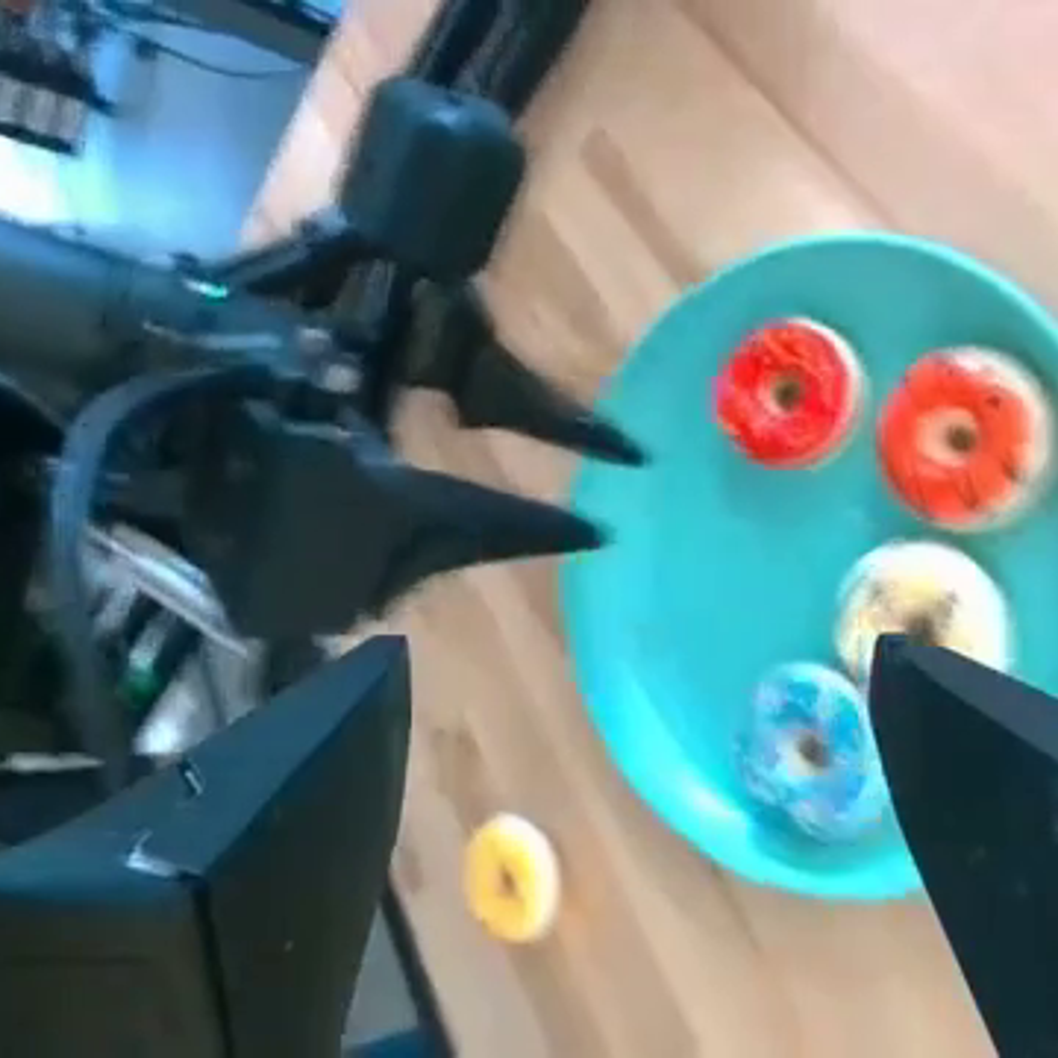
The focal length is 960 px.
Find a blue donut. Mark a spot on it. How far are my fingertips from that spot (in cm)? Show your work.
Where the fingertips would meet: pixel (665, 692), depth: about 10.9 cm
Blue donut: pixel (806, 745), depth: about 29.1 cm
Ahead = object depth - fingertip depth = 29.1 - 10.9 = 18.2 cm
Right of the fingertips: about 6.0 cm
Down from the fingertips: about 4.7 cm
Straight-line distance = sqrt(ahead^2 + right^2 + down^2) = sqrt(18.2^2 + 6.0^2 + 4.7^2) = 19.7 cm
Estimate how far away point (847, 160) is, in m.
0.309
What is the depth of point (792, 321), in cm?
29.8
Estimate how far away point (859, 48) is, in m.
0.308
